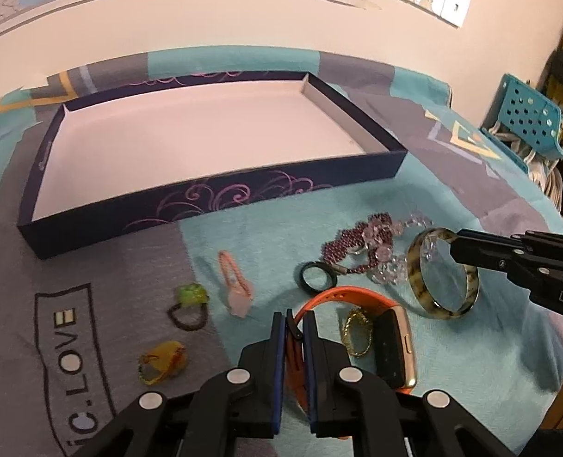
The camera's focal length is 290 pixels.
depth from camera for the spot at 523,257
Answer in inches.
5
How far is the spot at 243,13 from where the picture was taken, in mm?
306
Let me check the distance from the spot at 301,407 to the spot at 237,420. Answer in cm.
7
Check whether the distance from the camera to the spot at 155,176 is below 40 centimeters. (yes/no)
Yes.
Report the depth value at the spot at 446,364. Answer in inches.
5
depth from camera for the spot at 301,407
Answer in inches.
4
